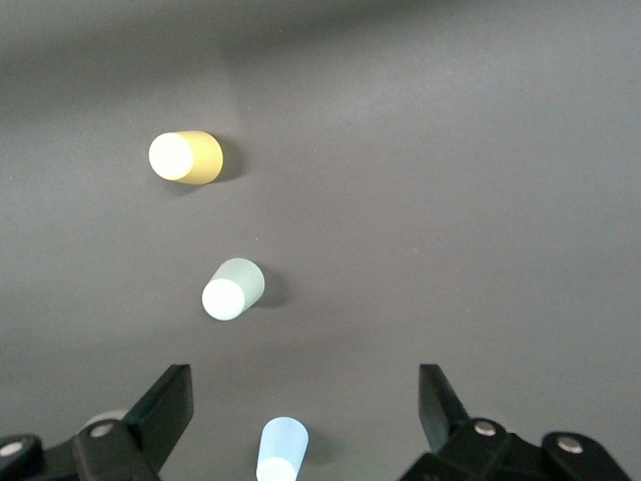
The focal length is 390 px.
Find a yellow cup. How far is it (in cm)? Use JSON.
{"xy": [187, 157], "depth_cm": 47.4}
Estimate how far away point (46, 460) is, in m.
0.10
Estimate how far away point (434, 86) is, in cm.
52.6
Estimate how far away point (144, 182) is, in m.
0.57
